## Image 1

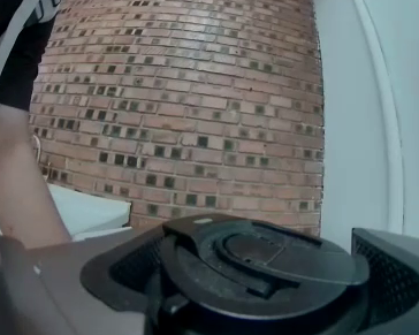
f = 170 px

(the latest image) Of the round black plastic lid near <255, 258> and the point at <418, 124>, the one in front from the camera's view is the round black plastic lid near <255, 258>.
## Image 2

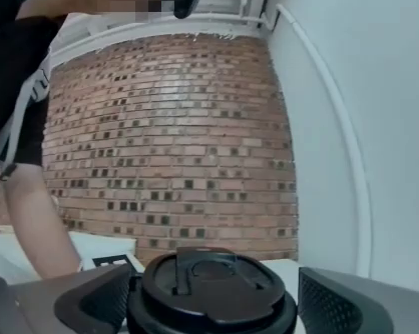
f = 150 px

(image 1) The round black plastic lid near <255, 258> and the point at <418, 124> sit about 54 cm from each other.
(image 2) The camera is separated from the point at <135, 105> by 89 cm.
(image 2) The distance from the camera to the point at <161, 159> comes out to 78 cm.
